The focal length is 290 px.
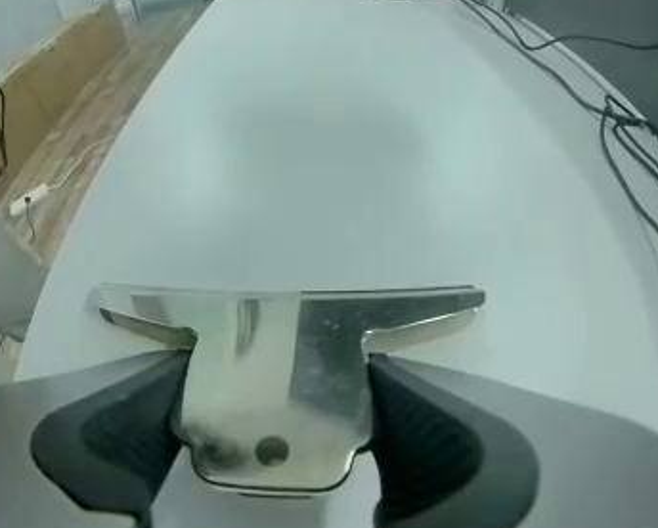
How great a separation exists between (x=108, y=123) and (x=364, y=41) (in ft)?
5.764

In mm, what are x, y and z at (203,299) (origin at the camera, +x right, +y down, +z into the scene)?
(-49, 15, 108)

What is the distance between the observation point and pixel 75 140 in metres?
1.178

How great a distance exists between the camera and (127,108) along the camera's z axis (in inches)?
52.83

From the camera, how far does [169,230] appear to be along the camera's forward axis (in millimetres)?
140

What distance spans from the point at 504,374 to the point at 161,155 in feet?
0.761

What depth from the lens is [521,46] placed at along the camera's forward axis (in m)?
0.322

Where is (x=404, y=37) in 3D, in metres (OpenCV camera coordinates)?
(0.102, -0.270, 0.286)

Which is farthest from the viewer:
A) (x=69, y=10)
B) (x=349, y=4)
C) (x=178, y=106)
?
(x=69, y=10)

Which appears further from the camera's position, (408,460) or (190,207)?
(190,207)

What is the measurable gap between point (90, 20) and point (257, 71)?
255.7 centimetres

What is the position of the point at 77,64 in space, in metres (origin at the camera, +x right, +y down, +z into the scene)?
(-1.779, -1.384, 1.272)

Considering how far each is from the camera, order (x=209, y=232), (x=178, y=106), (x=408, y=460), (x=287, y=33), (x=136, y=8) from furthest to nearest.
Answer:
(x=136, y=8) → (x=287, y=33) → (x=178, y=106) → (x=209, y=232) → (x=408, y=460)

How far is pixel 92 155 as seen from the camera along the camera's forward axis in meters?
1.134

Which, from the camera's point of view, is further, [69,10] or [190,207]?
[69,10]

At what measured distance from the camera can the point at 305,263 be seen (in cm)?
14.1

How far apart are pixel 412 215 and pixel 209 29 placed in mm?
357

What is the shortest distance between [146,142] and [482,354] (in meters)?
0.243

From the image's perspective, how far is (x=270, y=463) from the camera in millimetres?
89

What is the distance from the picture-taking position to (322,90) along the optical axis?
0.212 metres

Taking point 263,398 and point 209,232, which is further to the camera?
point 209,232

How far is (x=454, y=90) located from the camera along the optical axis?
0.756 feet

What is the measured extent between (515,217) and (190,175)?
20.4 cm
